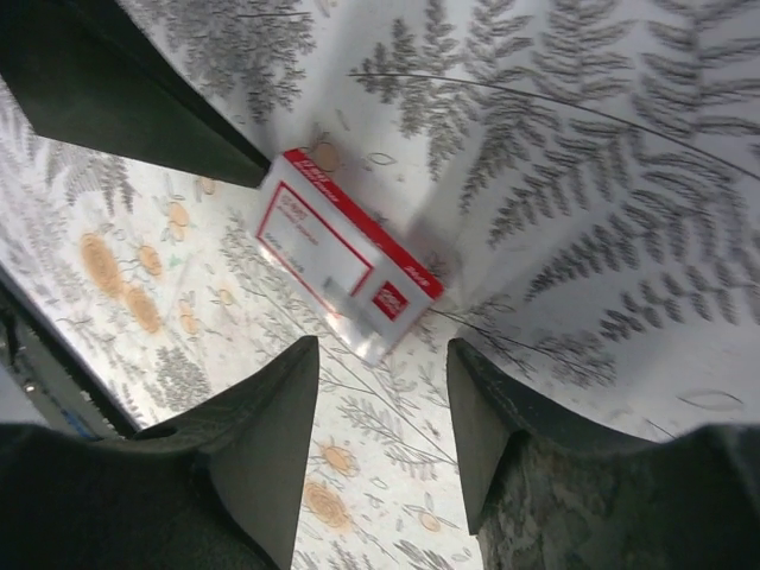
Q: Looking at this photo, what's the depth of the red-printed box at column 354, row 273?
1. 14.8 cm
2. 6.9 cm
A: 1
Q: Measure the red-printed box at column 354, row 273 for me, longest side.
1. 14.3 cm
2. 6.8 cm
3. 3.2 cm
A: 2
